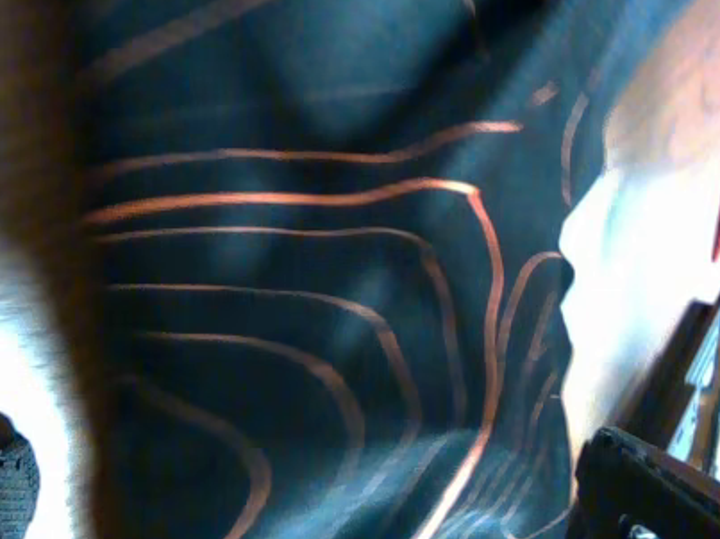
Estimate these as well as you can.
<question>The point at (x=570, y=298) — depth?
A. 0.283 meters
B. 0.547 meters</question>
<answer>A</answer>
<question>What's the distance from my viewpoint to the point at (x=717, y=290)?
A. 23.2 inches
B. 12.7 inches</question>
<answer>A</answer>
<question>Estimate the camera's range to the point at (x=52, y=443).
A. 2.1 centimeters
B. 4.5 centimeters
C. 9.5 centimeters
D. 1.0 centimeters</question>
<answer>C</answer>
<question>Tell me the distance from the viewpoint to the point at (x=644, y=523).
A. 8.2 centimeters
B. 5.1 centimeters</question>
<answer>A</answer>
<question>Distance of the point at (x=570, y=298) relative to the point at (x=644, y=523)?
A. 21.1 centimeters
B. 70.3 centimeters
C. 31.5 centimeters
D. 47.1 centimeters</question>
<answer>A</answer>
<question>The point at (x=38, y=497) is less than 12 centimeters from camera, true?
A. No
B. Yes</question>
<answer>B</answer>
